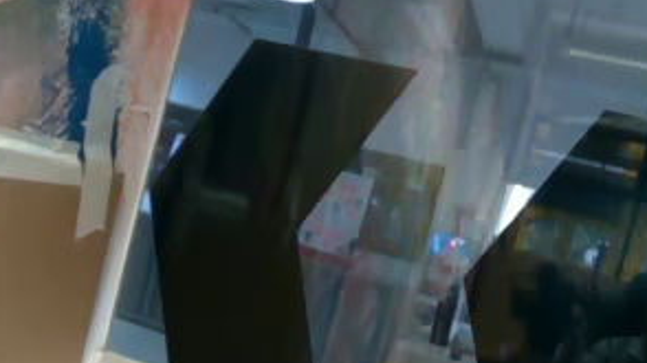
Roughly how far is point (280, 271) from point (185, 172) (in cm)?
17.6

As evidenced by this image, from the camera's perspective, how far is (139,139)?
0.885 meters

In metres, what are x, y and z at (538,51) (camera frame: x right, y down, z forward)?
(0.233, -0.139, 0.794)

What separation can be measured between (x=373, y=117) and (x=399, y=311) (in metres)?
0.225

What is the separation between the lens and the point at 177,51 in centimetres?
92.3

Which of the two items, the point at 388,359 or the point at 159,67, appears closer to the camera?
the point at 388,359

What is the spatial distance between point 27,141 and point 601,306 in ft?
2.009

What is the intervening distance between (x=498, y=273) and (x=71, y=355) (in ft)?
1.659

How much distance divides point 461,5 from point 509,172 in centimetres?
19.5

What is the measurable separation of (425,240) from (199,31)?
0.385m

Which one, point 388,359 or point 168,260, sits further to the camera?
point 168,260

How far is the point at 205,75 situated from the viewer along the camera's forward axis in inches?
35.77

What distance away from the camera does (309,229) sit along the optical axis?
849 millimetres

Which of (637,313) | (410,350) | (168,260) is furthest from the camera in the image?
(168,260)

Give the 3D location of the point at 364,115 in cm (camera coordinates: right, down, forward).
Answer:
(4.7, -7.4, 84.4)

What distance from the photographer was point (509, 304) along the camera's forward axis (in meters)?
0.774

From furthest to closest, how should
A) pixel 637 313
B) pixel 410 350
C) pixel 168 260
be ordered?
pixel 168 260, pixel 410 350, pixel 637 313

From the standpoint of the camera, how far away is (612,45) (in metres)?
0.772

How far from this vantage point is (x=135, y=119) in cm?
87.3

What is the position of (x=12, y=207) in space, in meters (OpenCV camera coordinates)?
(-0.305, 0.027, 0.703)

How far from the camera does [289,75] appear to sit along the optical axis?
0.876 metres

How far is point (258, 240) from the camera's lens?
86.6 centimetres

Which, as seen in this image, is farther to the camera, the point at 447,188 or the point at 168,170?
the point at 168,170
